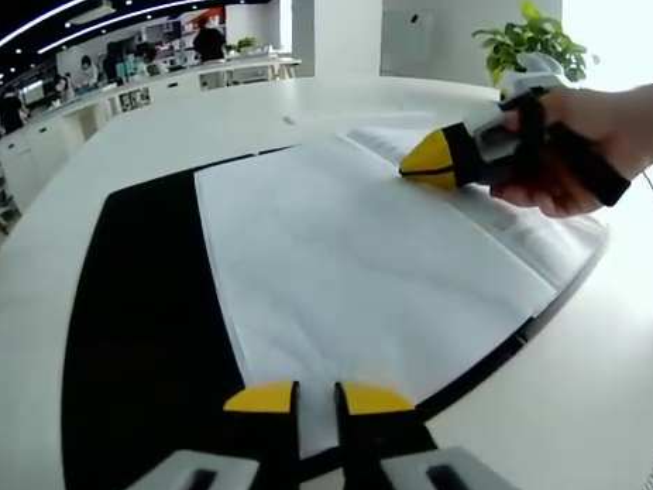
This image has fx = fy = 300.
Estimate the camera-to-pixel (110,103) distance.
217.6cm

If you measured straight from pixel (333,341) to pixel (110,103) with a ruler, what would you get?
333.2cm

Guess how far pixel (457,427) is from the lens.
10.5cm

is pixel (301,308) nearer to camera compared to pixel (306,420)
No

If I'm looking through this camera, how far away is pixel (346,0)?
209.3cm

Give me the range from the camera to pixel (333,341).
14.0cm

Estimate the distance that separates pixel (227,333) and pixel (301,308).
4.1cm

